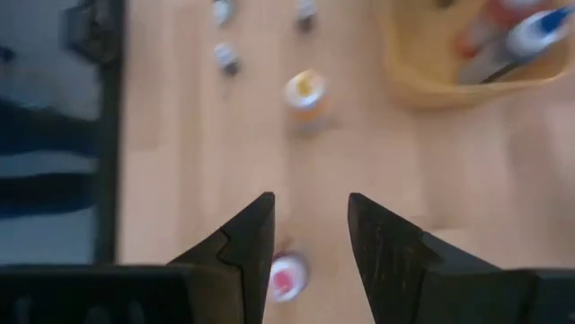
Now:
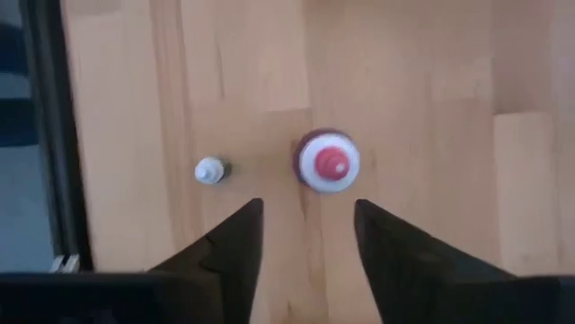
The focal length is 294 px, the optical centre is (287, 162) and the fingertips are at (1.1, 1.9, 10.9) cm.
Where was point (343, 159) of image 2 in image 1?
[287, 280]
